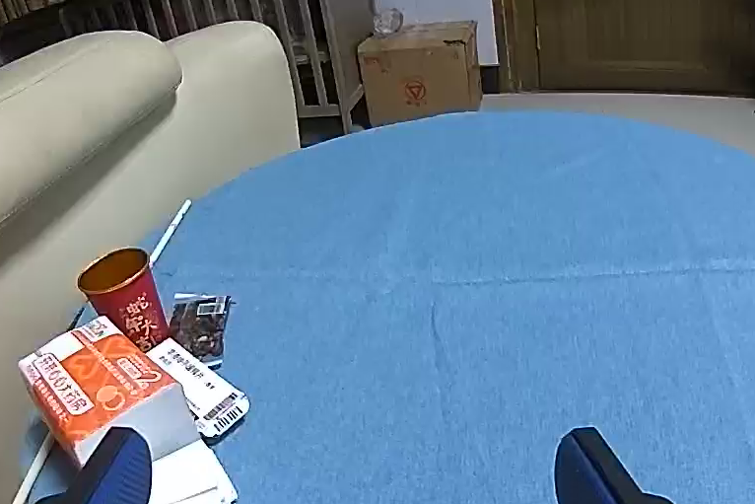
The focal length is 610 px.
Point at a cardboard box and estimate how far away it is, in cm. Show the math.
Position in the image: (418, 71)
Opposite edges: (364, 81), (478, 62)
Span in pixels = √((478 − 364)² + (81 − 62)²) = 116 px
Physical span ≈ 46.9 cm
Distance = focal length × physical span ÷ span in pixels = 610 × 46.9 ÷ 116 = 246.6 cm
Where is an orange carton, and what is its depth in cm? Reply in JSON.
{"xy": [100, 392], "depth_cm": 38.2}
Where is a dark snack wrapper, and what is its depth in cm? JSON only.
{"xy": [200, 323], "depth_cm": 54.1}
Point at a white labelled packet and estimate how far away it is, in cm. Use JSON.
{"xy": [207, 392], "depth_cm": 45.3}
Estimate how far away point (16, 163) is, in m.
0.511
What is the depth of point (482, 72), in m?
2.661
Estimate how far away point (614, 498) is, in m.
0.089
